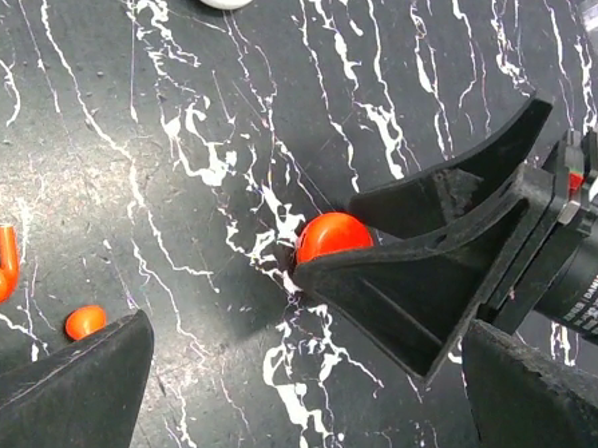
Input: What's farther from the viewpoint: pixel <357, 232> or pixel <58, 129>? Tell me briefly.
Output: The more distant is pixel <357, 232>.
Input: How far does the camera sit from pixel <111, 232> (mm)? Tell me briefly.
Output: It's roughly 241 mm from the lens.
Input: Could you tell me how far apart the case at <331, 236> and pixel <312, 219> really are (mm)? Tell me briefly.
Output: It's about 22 mm.
Input: Which is further off, pixel <472, 46> or pixel <175, 58>? Tell me briefly.
Output: Pixel <472, 46> is further.
